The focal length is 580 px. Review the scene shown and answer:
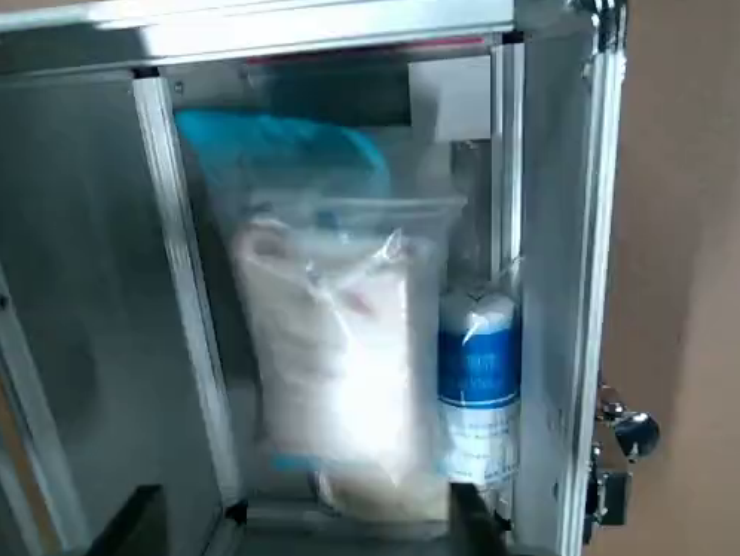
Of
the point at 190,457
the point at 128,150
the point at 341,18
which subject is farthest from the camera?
the point at 190,457

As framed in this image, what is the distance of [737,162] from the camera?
0.23 metres

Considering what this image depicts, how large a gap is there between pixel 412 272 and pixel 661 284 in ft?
0.41

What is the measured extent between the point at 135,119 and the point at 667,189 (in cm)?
21.6

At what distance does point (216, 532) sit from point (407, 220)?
0.20m

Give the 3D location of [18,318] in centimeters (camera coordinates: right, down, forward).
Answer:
(-10.3, 1.2, 16.2)

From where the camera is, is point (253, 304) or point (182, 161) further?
point (182, 161)

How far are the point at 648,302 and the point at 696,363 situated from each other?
1.51 inches

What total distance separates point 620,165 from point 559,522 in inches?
5.61

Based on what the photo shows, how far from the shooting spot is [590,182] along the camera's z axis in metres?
0.12

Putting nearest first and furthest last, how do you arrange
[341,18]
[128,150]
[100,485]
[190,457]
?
[341,18] < [100,485] < [128,150] < [190,457]

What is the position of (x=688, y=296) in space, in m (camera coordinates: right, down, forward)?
(0.135, 0.008, 0.249)

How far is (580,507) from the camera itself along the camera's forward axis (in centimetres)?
14.8

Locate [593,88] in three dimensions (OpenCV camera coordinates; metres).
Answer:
(0.043, -0.037, 0.114)

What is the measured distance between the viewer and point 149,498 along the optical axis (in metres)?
0.13

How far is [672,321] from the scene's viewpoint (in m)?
0.25

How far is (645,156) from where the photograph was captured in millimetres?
230

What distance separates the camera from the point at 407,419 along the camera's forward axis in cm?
21.5

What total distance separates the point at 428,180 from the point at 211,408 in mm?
156

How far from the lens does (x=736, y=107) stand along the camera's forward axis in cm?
22.2

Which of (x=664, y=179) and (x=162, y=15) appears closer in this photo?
(x=162, y=15)

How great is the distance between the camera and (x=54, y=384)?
0.18m

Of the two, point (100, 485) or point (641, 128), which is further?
point (641, 128)
